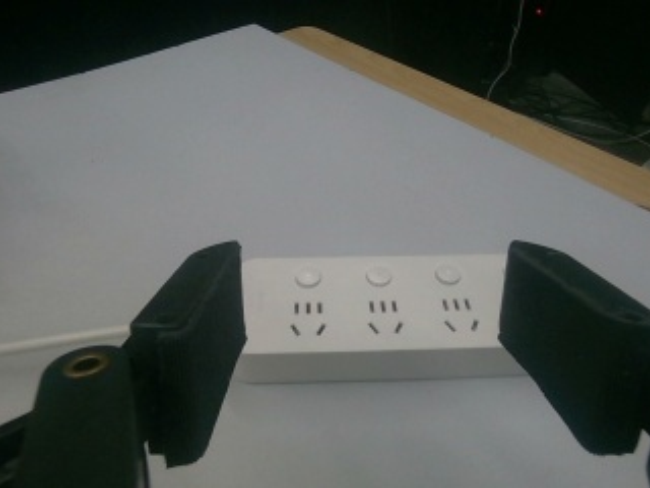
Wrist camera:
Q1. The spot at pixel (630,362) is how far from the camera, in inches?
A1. Looks like 2.7 in.

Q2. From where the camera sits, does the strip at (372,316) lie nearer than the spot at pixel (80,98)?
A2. yes

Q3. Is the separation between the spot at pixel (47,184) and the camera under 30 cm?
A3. no

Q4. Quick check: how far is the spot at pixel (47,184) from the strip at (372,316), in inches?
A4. Around 11.7 in, point to point.

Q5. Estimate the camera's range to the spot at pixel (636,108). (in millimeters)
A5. Estimated at 1628 mm.

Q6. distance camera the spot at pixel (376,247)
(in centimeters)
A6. Close to 32.2 cm.

